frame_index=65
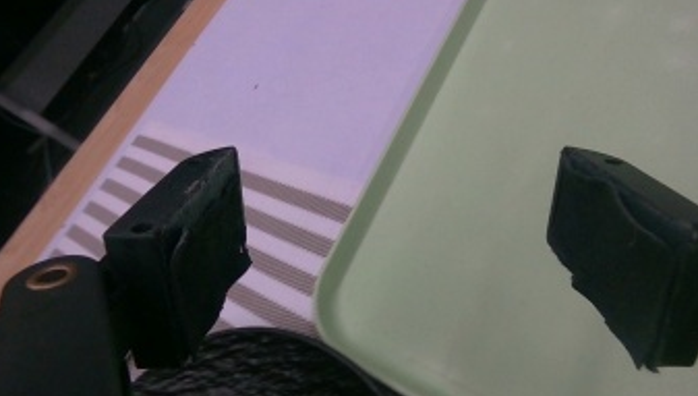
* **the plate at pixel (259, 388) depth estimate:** 22.0 centimeters
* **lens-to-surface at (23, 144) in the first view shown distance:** 150.5 centimeters
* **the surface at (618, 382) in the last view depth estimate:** 16.9 centimeters
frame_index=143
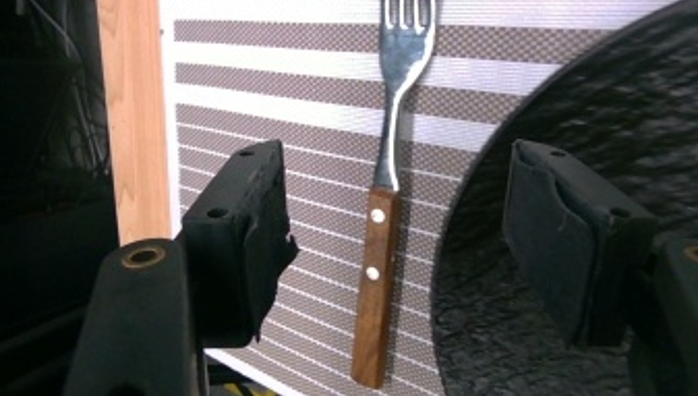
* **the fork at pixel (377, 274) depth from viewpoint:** 19.8 centimeters
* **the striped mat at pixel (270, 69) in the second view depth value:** 22.0 centimeters
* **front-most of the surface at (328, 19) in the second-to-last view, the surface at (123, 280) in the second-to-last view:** the surface at (123, 280) in the second-to-last view
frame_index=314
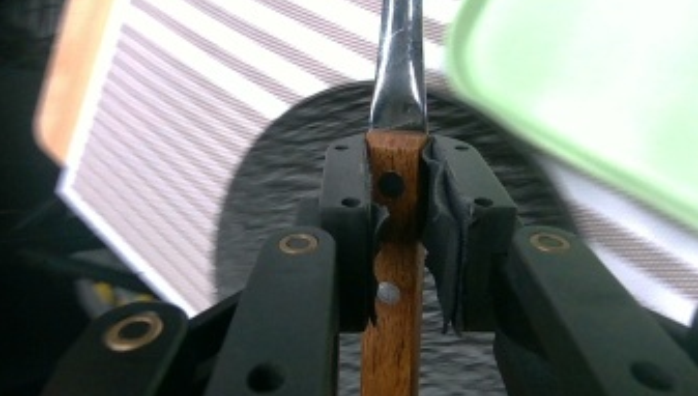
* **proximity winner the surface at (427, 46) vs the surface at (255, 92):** the surface at (427, 46)
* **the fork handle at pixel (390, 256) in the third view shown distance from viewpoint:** 10.1 centimeters
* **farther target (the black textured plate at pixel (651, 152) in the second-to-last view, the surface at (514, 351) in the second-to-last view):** the surface at (514, 351) in the second-to-last view
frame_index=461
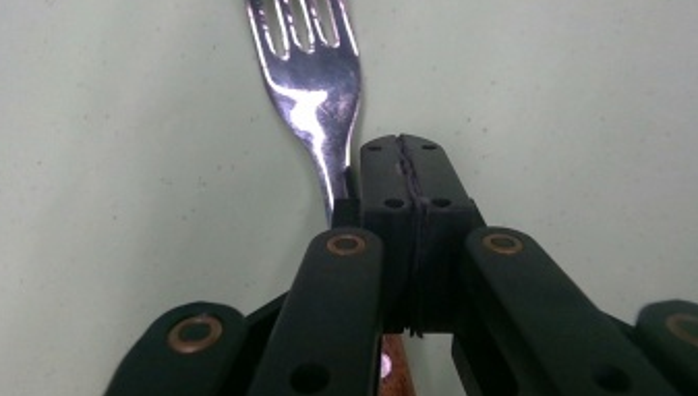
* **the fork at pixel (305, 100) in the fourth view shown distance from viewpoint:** 11.4 centimeters
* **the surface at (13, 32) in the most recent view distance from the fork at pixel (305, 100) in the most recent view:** 7.6 centimeters
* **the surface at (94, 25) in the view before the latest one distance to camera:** 40.4 centimeters
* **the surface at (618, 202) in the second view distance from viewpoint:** 7.6 centimeters
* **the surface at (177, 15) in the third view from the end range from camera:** 25.0 centimeters
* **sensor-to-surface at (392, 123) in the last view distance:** 11.5 centimeters
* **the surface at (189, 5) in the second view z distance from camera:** 24.3 centimeters
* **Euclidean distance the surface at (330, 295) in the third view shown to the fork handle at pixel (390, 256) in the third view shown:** 3.8 centimeters
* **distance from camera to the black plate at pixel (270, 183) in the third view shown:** 26.2 centimeters
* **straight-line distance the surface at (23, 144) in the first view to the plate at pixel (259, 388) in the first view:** 166.4 centimeters
